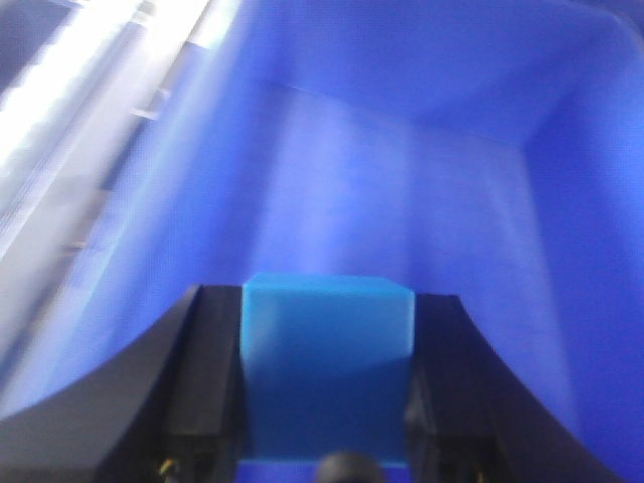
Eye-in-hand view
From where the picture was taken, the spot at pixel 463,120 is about 54.8 cm away.
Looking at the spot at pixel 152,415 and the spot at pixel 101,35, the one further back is the spot at pixel 101,35.
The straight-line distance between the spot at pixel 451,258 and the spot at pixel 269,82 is 26.4 cm.
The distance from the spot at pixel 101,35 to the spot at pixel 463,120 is 37.9 cm.
